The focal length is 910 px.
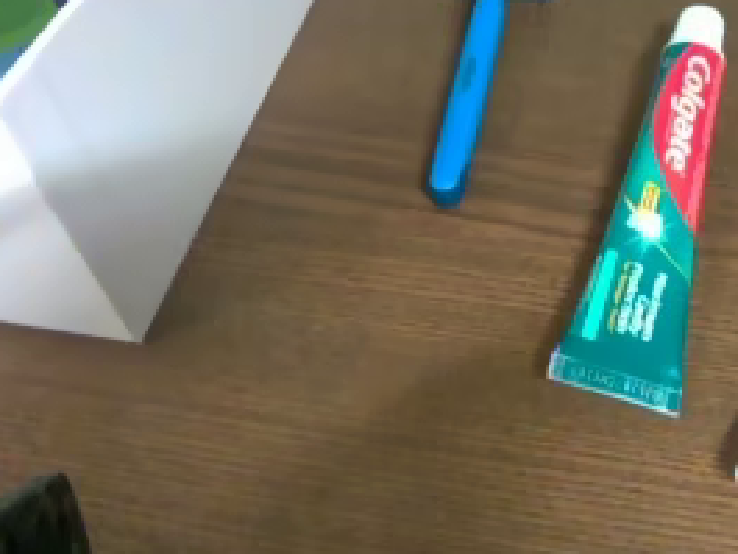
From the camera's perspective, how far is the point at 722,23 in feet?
1.016

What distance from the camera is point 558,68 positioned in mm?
306

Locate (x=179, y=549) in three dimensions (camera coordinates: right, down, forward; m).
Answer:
(-0.043, 0.064, 0.229)

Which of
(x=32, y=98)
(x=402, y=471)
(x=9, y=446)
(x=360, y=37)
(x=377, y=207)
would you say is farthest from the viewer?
(x=360, y=37)

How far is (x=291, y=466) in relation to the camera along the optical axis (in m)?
0.236

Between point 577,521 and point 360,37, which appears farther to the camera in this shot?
point 360,37

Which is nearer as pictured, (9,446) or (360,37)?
(9,446)

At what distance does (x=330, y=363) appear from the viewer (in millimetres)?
252

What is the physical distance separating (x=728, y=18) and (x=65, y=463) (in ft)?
0.847

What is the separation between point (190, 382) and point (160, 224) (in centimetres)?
4.5

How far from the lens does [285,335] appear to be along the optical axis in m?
0.259

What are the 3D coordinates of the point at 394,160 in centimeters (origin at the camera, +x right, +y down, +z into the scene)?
(0.9, -3.8, 29.2)

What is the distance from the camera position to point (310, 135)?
0.304 m

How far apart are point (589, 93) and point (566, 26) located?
0.036m

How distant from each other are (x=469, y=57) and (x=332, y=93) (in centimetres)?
5.0

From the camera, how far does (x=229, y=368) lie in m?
0.255

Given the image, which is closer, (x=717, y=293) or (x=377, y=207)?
(x=717, y=293)

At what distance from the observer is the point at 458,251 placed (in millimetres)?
267

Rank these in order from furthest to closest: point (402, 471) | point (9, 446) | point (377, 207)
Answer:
point (377, 207)
point (9, 446)
point (402, 471)

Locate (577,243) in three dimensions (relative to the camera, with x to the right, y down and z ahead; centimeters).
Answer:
(6.2, -1.0, 26.2)

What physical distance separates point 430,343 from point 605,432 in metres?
0.053

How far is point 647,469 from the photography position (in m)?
0.220
